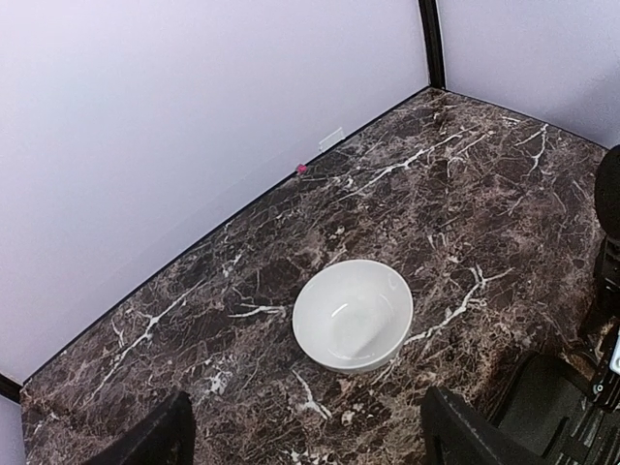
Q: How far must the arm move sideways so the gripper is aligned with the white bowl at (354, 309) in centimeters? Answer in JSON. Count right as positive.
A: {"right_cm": 5.3}
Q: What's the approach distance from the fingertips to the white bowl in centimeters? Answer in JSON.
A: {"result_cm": 22.9}
